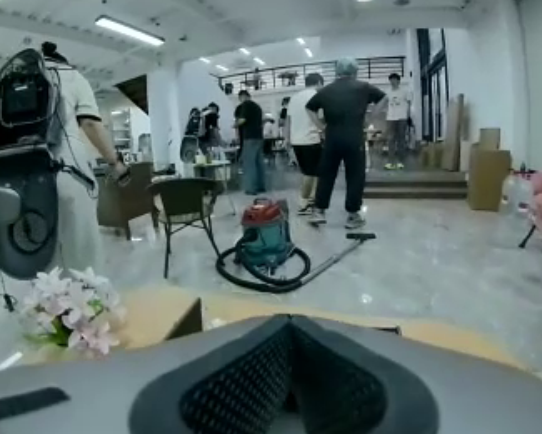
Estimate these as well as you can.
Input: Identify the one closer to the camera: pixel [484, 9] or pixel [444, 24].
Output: pixel [484, 9]
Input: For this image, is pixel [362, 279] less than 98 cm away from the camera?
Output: nope
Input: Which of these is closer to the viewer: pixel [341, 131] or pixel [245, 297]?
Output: pixel [245, 297]
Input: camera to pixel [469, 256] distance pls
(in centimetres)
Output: 156
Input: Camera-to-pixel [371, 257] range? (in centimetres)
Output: 177
